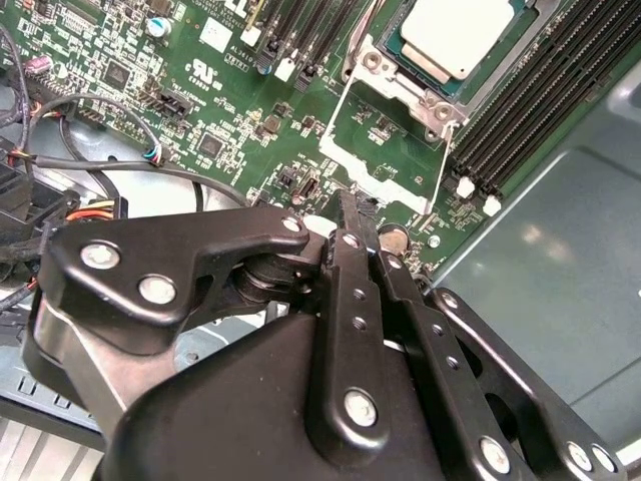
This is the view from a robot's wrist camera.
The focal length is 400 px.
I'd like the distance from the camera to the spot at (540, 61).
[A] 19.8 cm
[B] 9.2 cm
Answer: A
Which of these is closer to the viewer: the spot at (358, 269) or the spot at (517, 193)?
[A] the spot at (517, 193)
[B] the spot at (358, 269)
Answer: B
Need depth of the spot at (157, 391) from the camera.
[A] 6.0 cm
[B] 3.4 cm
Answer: A
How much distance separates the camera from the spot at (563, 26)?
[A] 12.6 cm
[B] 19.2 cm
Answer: B
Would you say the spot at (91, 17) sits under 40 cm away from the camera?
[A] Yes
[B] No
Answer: A
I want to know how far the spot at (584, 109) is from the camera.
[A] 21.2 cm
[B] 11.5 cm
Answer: A
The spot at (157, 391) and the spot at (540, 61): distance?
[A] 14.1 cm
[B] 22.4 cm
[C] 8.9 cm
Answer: B
